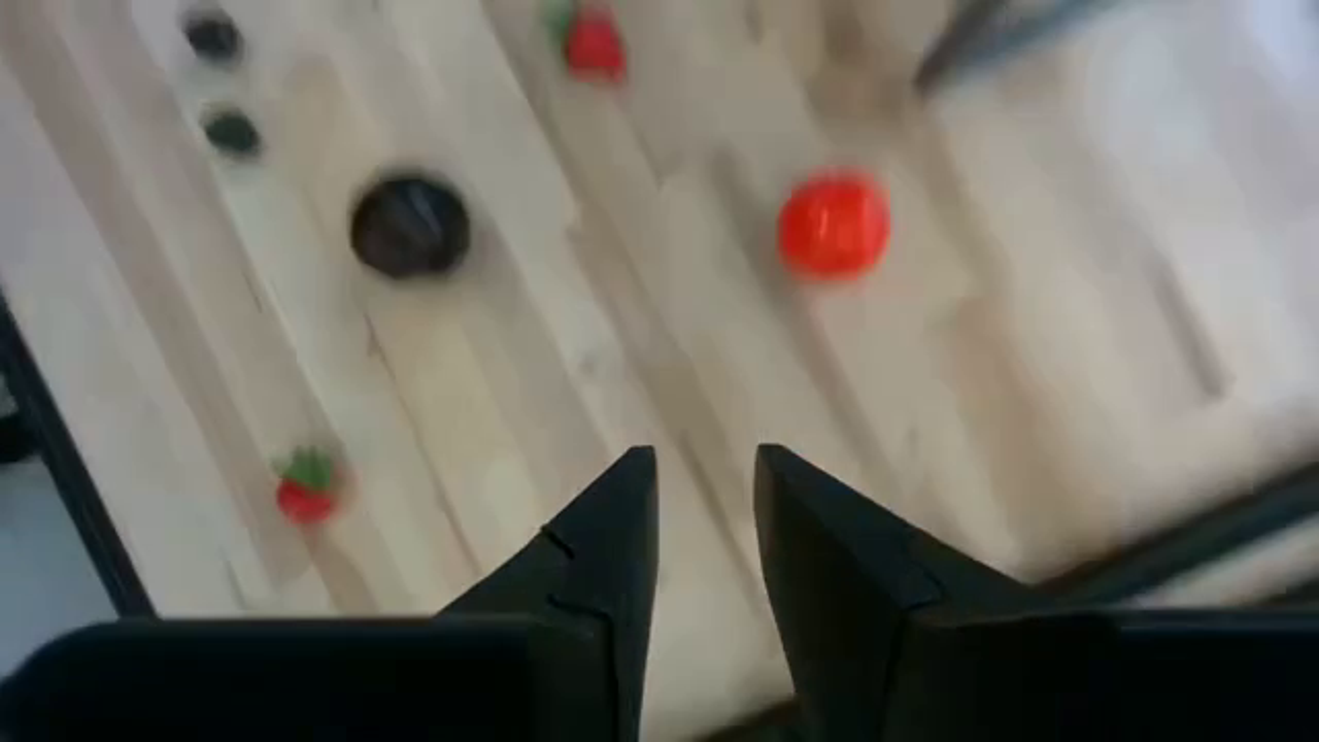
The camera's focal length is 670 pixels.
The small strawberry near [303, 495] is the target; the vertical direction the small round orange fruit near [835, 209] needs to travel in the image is down.
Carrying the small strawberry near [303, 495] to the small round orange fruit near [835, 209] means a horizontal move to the right in the frame.
